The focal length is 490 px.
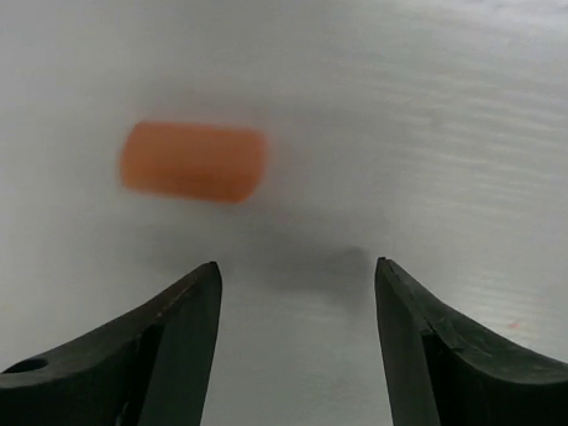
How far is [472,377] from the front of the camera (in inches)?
2.44

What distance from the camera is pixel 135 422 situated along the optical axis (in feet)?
0.268

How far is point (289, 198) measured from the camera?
0.162 m

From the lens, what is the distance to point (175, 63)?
0.154 metres

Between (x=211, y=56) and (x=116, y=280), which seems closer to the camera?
(x=211, y=56)

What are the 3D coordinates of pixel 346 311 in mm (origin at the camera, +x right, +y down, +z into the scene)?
(22, 35, 171)

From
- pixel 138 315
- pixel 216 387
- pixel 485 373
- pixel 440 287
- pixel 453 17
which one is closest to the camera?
pixel 485 373

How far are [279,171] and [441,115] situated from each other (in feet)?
0.177

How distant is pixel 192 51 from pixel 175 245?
0.065 meters

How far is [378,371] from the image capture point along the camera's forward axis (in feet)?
0.578

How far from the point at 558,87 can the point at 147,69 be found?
0.127 m

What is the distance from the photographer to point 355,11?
0.469 feet

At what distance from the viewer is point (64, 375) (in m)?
0.068

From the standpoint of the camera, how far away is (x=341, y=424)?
7.26 inches

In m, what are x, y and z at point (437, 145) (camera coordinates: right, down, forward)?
(0.049, -0.021, 0.151)

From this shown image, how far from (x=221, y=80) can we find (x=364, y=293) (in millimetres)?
85

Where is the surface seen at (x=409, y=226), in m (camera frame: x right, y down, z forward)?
(0.042, 0.004, 0.160)

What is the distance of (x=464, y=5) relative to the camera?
13.9 centimetres

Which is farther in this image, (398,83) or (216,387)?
(216,387)

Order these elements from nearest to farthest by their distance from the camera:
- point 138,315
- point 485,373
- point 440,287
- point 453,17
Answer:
point 485,373 → point 138,315 → point 453,17 → point 440,287

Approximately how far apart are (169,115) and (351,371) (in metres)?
0.110

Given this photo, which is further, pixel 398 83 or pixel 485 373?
pixel 398 83

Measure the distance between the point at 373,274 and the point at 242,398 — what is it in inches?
2.76
